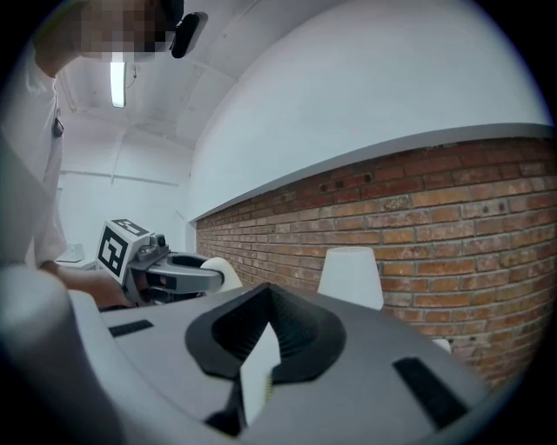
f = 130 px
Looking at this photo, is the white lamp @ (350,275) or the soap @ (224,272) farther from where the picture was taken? The white lamp is more distant.
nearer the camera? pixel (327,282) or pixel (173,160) Pixel (327,282), it seems.
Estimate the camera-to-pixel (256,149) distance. That's 70.9 cm.
